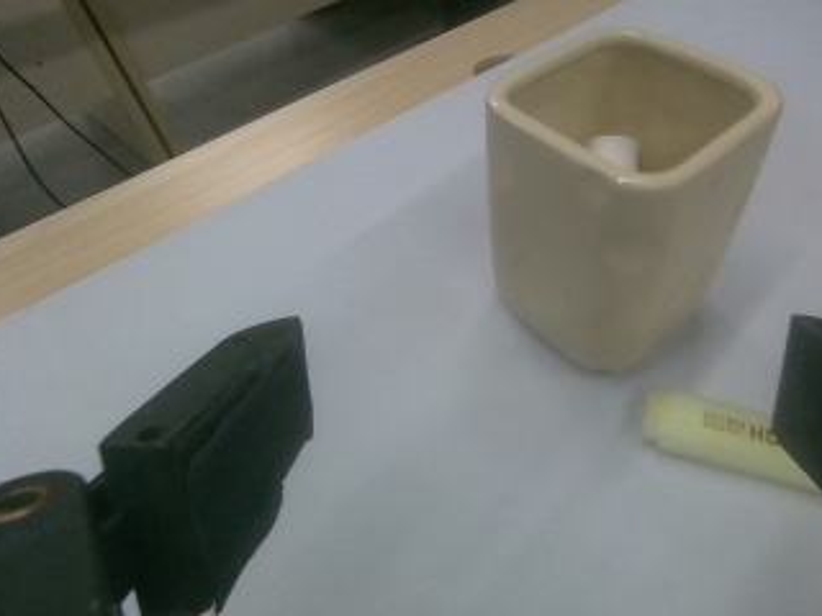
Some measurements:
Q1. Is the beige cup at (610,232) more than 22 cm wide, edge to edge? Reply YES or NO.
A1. NO

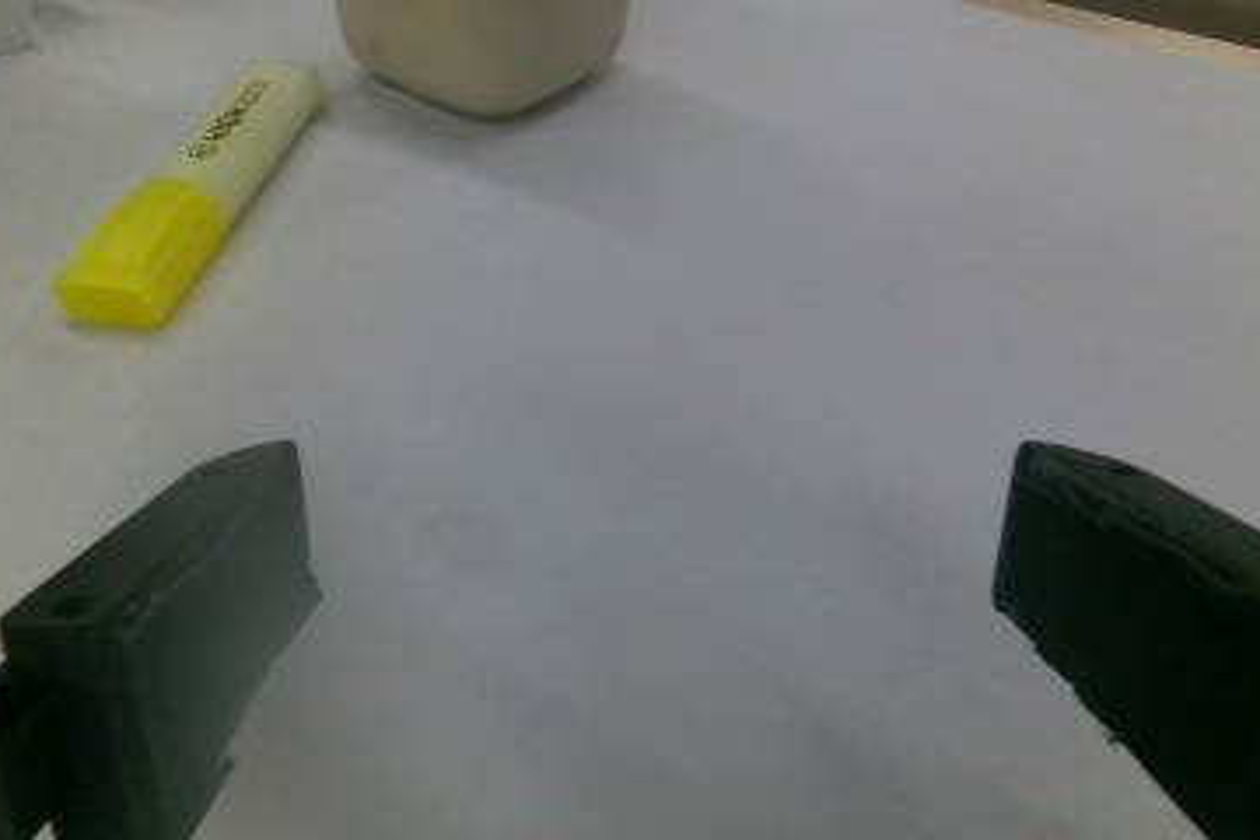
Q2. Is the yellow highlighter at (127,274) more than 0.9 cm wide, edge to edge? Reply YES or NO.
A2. YES

